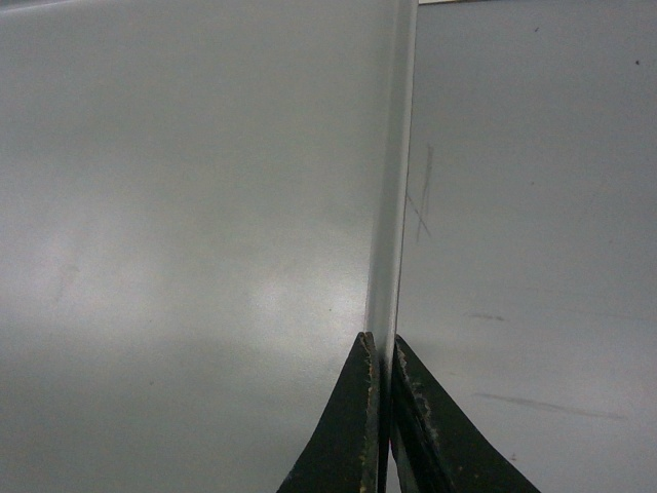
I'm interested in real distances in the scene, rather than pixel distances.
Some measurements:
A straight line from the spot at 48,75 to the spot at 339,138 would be 14.4 cm long.
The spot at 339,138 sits 12.9 cm from the camera.
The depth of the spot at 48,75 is 18.1 cm.
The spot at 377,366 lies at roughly 8.6 cm from the camera.
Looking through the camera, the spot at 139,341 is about 12.2 cm away.
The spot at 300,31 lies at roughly 15.6 cm from the camera.
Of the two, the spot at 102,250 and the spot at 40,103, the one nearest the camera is the spot at 102,250.
